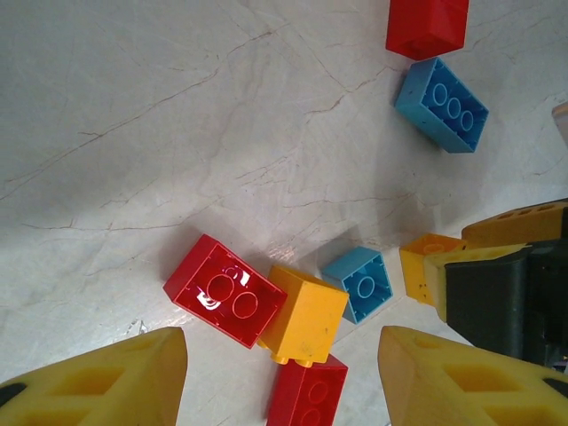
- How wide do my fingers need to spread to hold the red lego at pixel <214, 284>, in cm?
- My estimate is 3.1 centimeters.
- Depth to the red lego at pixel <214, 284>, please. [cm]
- 15.6 centimeters from the camera.
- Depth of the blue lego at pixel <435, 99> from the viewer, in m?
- 0.218 meters.
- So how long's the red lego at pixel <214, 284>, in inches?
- I'd put the red lego at pixel <214, 284> at 2.0 inches.
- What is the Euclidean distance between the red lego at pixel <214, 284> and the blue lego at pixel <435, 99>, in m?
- It comes to 0.175 meters.
